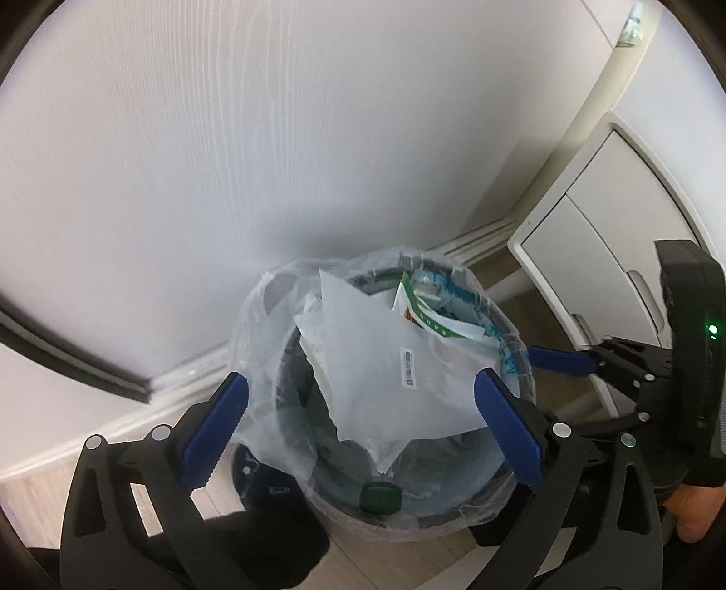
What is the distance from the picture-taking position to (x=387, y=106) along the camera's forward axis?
22.0cm

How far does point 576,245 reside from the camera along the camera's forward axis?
0.928ft

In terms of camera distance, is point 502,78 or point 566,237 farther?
point 566,237

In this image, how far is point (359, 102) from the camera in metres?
0.203

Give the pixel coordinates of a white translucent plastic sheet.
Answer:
[386,363]

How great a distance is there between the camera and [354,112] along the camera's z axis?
0.694 feet

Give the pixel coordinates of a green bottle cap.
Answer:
(381, 497)

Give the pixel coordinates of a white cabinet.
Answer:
(612, 272)

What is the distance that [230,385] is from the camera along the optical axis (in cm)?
8.7

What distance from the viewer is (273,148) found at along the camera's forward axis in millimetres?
203

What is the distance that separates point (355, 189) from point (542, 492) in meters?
0.310

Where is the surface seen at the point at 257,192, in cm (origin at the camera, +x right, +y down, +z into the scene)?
(-9.2, -9.9, 23.4)

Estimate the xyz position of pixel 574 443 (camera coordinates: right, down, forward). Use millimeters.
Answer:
(52, 35, 45)

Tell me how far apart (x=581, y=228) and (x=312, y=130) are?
33.6cm

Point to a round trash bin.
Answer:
(408, 526)

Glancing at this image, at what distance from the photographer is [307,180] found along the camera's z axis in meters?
0.256

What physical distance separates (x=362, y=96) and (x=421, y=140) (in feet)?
0.351

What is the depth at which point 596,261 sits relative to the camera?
0.262 meters

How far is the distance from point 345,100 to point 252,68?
89mm
